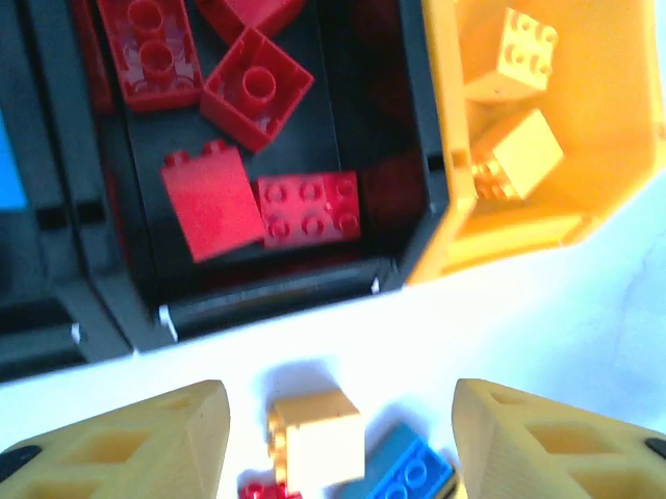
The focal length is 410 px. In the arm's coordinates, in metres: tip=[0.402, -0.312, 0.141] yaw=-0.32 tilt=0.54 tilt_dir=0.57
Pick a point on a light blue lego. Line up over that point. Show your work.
Light blue lego: pixel (403, 468)
Spot straight below the gripper: (267, 324)
Offset right in the image ≈ 0.074 m
Offset up in the image ≈ -0.088 m
Image right, in the arm's axes = (cos(yaw), sin(yaw)) = (cos(-0.32), sin(-0.32)) = (0.949, -0.315)
Image up, in the arm's axes = (-sin(yaw), cos(yaw)) = (0.315, 0.949)
Move = offset right · image right + offset up · image up = 0.074 · (0.949, -0.315) + (-0.088) · (0.315, 0.949) = (0.043, -0.107) m
Goal = tip + move = (0.402, -0.312) + (0.043, -0.107) = (0.445, -0.419) m
Distance to move = √(0.043² + (-0.107)²) = 0.115 m
Lined up to begin with (within 0.02 m)? 0.115 ≥ 0.02, so no
